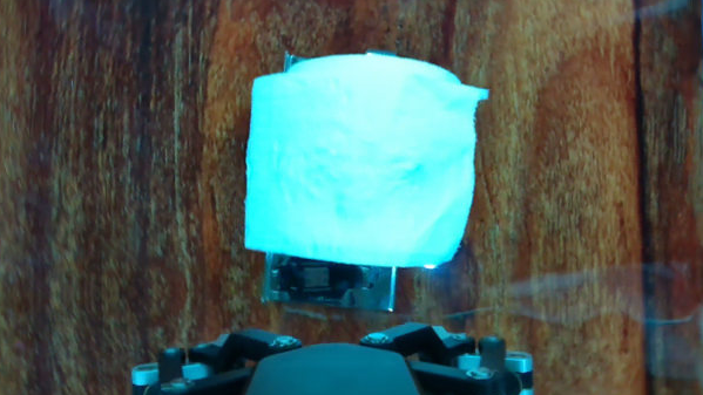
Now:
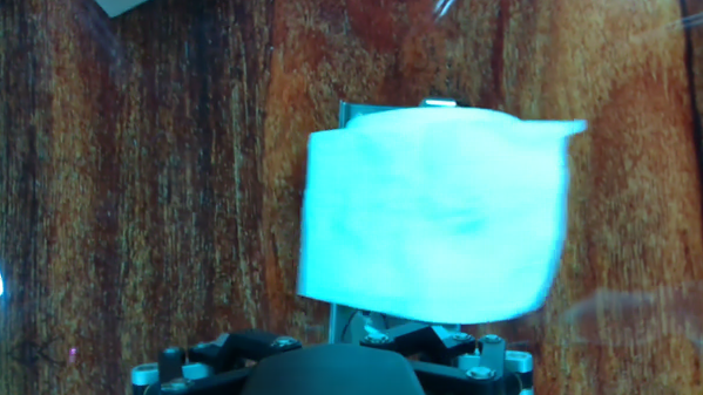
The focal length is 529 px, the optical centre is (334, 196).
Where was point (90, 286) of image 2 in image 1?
[20, 231]
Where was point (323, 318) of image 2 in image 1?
[259, 273]
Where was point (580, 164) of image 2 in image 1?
[522, 133]
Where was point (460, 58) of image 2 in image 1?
[412, 19]
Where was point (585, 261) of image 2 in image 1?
[521, 228]
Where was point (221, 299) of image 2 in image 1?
[155, 251]
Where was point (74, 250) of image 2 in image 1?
[4, 193]
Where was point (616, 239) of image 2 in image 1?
[554, 208]
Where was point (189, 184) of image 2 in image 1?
[126, 130]
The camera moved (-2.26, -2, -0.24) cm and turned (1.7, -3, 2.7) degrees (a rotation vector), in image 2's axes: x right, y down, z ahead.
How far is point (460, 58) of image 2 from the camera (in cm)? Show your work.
Same point in image 1: (412, 19)
Lens distortion: small
Without the rotation = (412, 19) rotated by (-1.7, 3, -2.7) degrees = (432, 31)
Shift in x = 432 - 460 = -28 px
Pixels from centre = 432 - 334 = 98 px
Depth = (focal length * move right - pixels from centre * move ahead) / shift = (529 * (-2.26) - 98 * (-0.24)) / (-28) = (-1195.54 - (-23.52)) / (-28) = -1172.02 / (-28) = 41.9 cm
